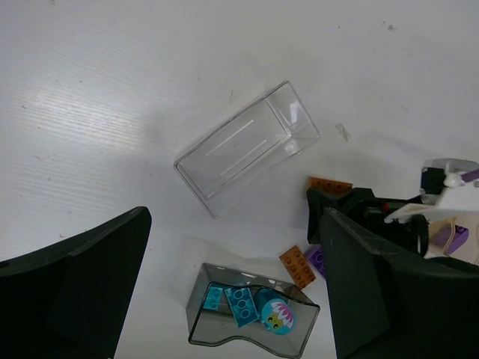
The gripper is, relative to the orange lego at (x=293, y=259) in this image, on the left.
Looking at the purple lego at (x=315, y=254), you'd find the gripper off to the left in this shot.
